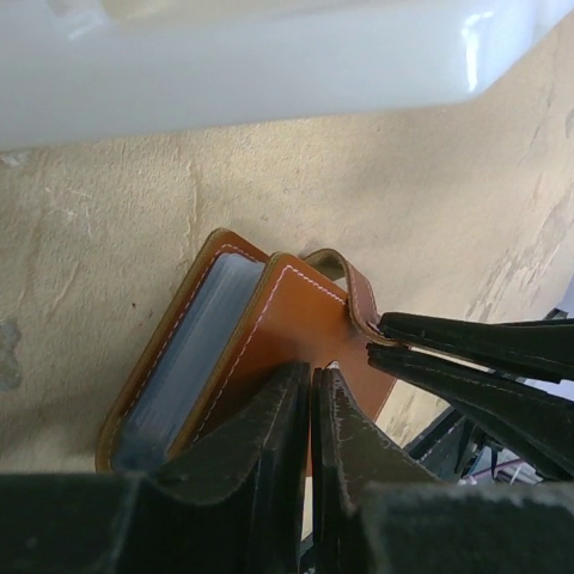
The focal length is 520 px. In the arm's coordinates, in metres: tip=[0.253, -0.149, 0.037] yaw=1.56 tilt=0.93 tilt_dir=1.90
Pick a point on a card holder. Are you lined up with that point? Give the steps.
Card holder: pixel (306, 323)
Spot straight below the gripper: (233, 332)
Error right in the image ≈ 0.005 m
Error up in the image ≈ 0.012 m
Image right, in the arm's axes = (cos(yaw), sin(yaw)) = (cos(1.56), sin(1.56)) = (0.011, 1.000)
Image up, in the arm's axes = (-sin(yaw), cos(yaw)) = (-1.000, 0.011)
Move = error right × image right + error up × image up = 0.005 × (0.011, 1.000) + 0.012 × (-1.000, 0.011) = (-0.012, 0.005) m
Target = tip + move = (0.253, -0.149) + (-0.012, 0.005) = (0.241, -0.144) m
Length of the move = √((-0.012)² + 0.005²) = 0.013 m
Lined up (within 0.02 m)? 0.013 < 0.02, so yes
